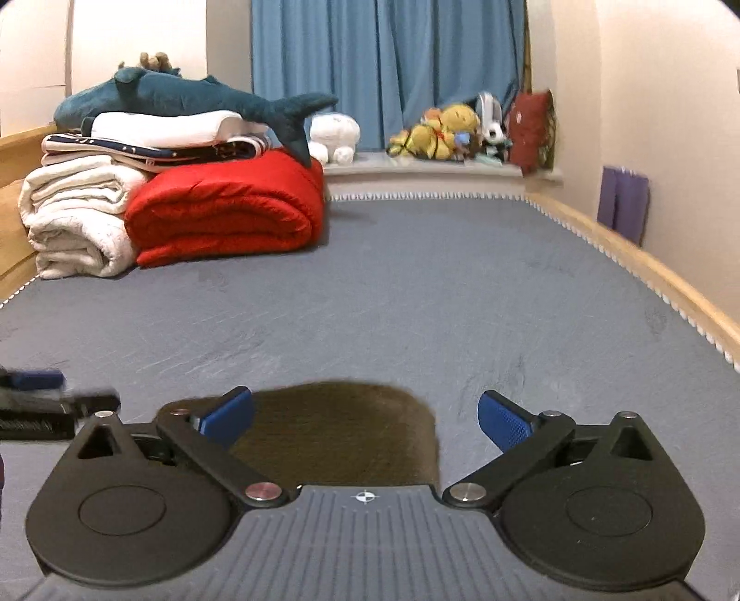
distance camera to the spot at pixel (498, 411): 11.3cm.
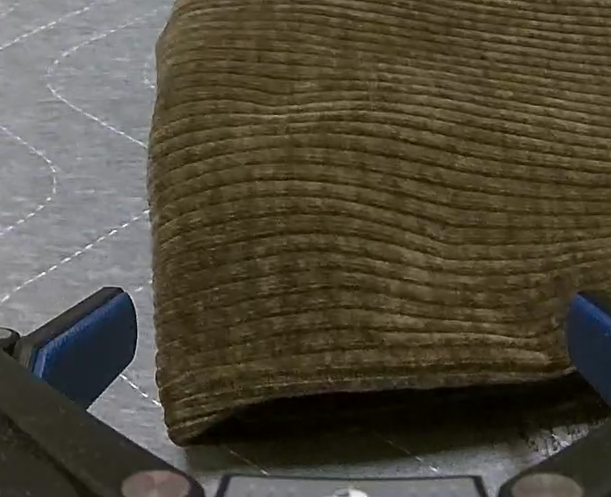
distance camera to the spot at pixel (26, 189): 28.7cm.
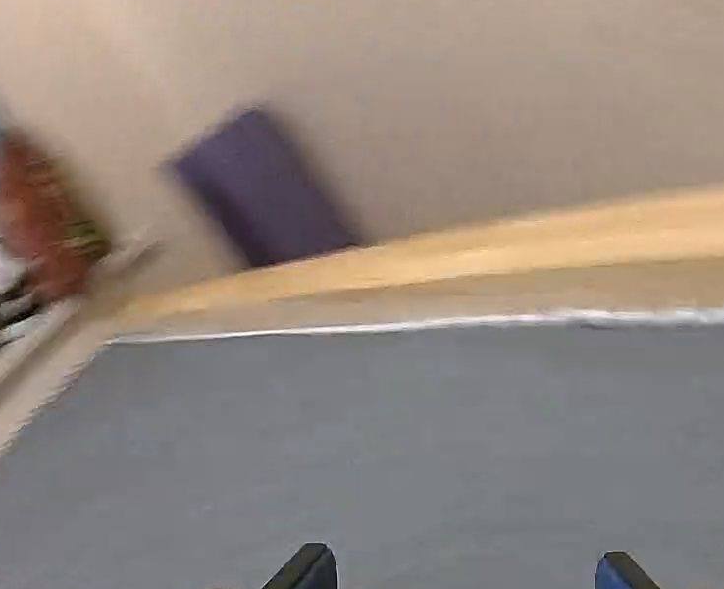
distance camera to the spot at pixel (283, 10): 124.6cm.
